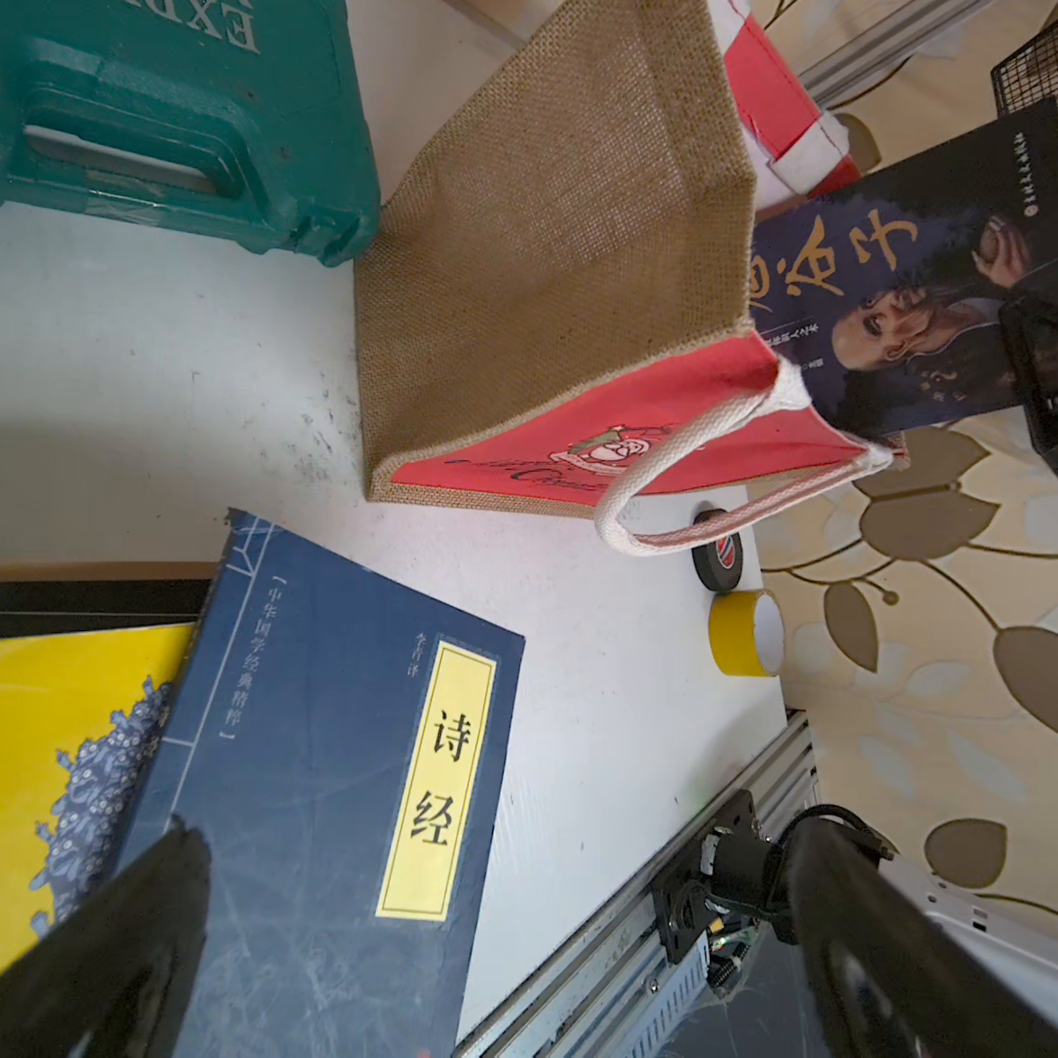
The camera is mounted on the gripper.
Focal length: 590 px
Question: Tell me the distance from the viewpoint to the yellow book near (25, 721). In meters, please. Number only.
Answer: 0.150

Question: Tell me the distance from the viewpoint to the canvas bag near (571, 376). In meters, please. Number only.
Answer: 0.271

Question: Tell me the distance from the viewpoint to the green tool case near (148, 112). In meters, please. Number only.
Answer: 0.268

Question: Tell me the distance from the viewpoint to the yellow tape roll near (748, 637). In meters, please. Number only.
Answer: 0.620

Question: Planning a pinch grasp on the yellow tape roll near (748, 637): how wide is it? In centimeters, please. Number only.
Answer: 8.4

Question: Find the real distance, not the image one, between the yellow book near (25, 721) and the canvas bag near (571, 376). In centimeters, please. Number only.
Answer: 22.5

